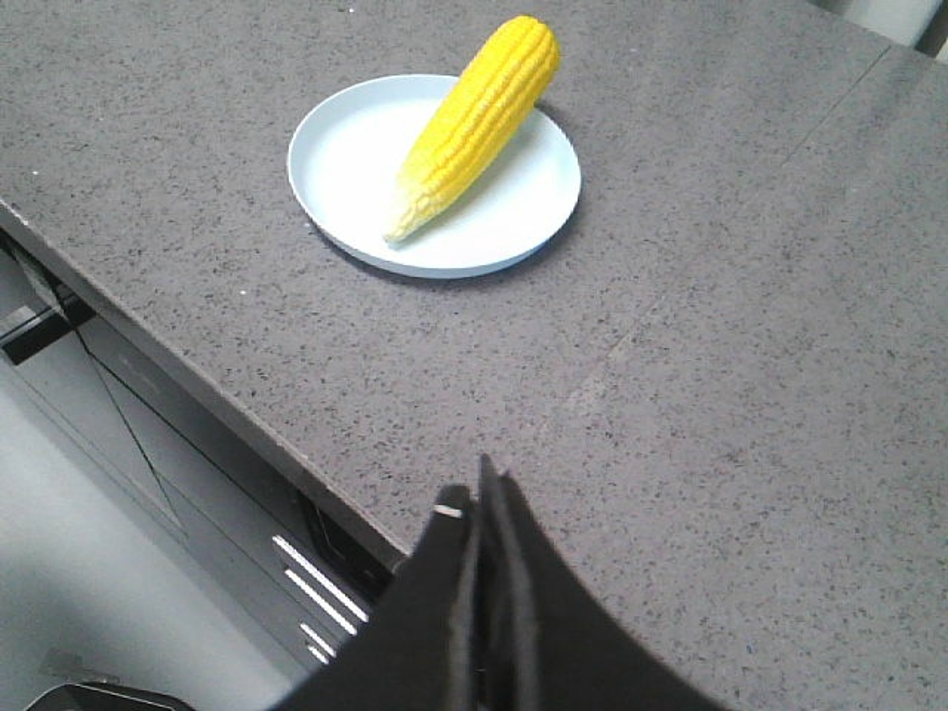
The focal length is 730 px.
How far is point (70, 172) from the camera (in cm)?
45.5
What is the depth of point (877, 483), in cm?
37.5
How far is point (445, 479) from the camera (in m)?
0.354
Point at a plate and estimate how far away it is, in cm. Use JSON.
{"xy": [350, 144], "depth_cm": 49.0}
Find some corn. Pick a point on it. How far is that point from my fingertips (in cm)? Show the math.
Where the fingertips would meet: pixel (488, 538), depth ≈ 11.7 cm
Corn: pixel (479, 117), depth ≈ 44.5 cm
Ahead = object depth − fingertip depth = 44.5 − 11.7 = 32.8 cm
Right of the fingertips ≈ 0.3 cm
Down from the fingertips ≈ -16.6 cm
Distance = √(ahead² + right² + down²) = √(32.8² + 0.3² + (-16.6)²) = 36.8 cm
